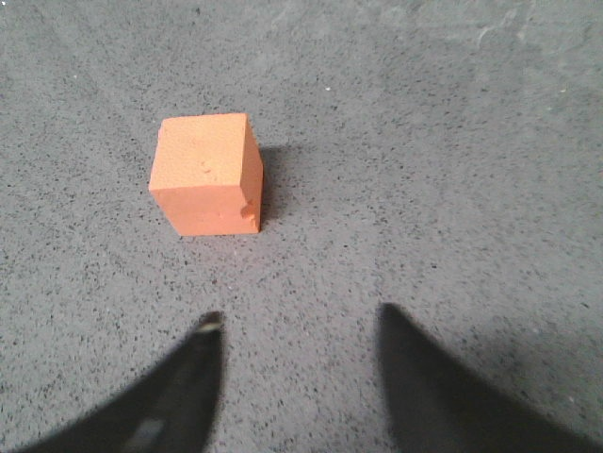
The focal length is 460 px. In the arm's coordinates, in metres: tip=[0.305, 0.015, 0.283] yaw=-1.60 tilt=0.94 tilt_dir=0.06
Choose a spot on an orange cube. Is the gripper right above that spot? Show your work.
Orange cube: pixel (208, 169)
Where the gripper would land: (350, 441)
Error right in the image ≈ -0.074 m
Error up in the image ≈ 0.148 m
Image right, in the arm's axes = (cos(yaw), sin(yaw)) = (cos(-1.60), sin(-1.60)) = (-0.029, -1.000)
Image up, in the arm's axes = (-sin(yaw), cos(yaw)) = (1.000, -0.029)
Move = error right * image right + error up * image up = -0.074 * (-0.029, -1.000) + 0.148 * (1.000, -0.029) = (0.150, 0.070) m
New position = tip + move = (0.305, 0.015) + (0.150, 0.070) = (0.455, 0.085) m
Distance to move = sqrt(0.150^2 + 0.070^2) = 0.166 m
Lined up (within 0.02 m)? 0.166 >= 0.02, so no
